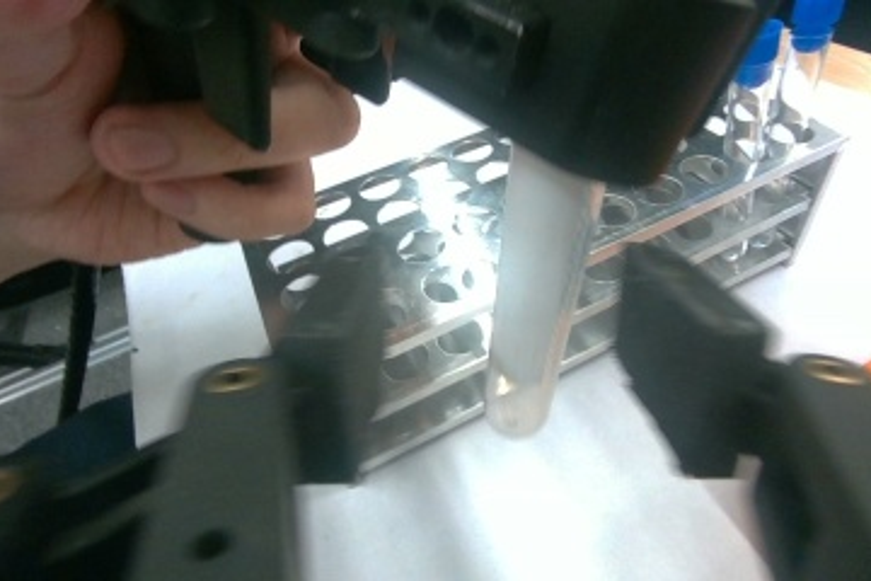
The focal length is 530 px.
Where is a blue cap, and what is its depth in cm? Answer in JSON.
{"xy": [809, 42], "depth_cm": 19.9}
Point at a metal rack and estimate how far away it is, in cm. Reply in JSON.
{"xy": [688, 204], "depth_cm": 20.1}
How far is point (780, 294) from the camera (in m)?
0.255
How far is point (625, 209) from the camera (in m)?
0.203
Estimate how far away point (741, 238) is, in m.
0.231
